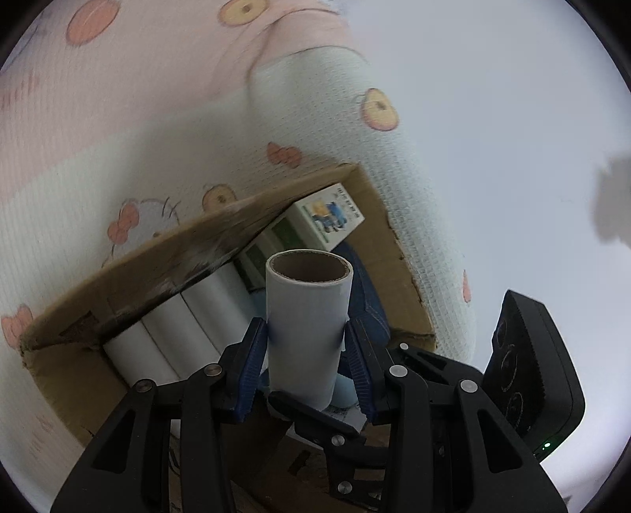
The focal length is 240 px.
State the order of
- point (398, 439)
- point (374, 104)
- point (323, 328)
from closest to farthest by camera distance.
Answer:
point (398, 439) → point (323, 328) → point (374, 104)

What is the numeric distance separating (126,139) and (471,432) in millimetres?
393

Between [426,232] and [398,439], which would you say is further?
[426,232]

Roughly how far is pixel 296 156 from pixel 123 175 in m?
0.226

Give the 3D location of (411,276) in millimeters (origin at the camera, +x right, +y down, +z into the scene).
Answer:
(113, 15, 258)

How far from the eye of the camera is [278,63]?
0.226 metres

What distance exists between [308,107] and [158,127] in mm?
209

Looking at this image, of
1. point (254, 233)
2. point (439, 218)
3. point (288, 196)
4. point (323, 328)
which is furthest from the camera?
point (439, 218)

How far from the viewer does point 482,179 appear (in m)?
0.284

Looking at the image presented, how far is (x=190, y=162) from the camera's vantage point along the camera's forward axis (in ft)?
0.937

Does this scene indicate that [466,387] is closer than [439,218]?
Yes

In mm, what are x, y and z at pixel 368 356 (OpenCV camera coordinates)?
(22, 36, 87)

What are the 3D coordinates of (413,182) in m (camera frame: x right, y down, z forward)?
(0.115, -0.090, 0.244)

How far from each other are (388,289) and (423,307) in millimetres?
49

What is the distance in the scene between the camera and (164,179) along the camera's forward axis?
0.845 feet

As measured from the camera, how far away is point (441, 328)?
27.9 cm

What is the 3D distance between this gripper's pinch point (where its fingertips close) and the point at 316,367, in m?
0.024

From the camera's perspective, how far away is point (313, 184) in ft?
0.600

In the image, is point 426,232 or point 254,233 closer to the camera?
point 254,233

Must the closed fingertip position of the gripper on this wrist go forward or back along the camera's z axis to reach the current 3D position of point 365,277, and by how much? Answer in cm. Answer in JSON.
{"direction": "forward", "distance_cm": 13.9}

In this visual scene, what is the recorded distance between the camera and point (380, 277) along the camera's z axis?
0.894 feet

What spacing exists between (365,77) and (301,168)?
5.70 inches

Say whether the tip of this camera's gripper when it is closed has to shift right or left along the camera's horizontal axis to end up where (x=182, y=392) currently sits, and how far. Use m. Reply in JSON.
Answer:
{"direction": "left", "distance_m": 0.044}

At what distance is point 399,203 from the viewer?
0.251 meters

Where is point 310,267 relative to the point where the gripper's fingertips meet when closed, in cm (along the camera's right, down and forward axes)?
(0.0, -3.2, 0.1)

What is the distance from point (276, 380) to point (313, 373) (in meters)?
0.025

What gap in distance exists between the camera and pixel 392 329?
0.291m
